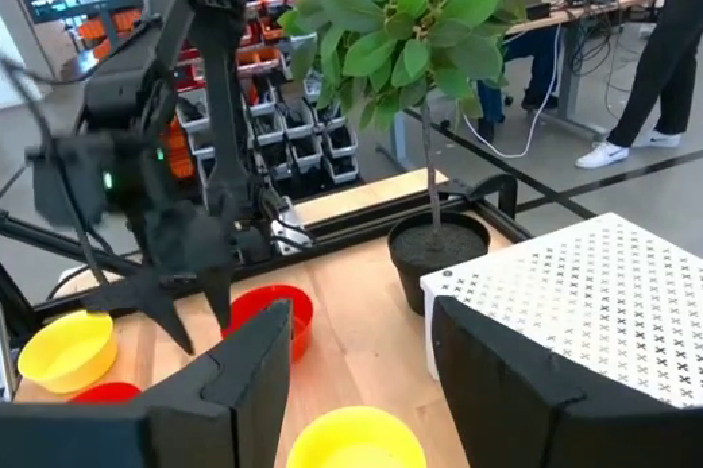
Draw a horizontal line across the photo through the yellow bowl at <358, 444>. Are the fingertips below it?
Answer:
nope
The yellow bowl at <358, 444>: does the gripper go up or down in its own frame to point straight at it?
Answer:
down
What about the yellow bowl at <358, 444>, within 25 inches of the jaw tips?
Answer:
yep
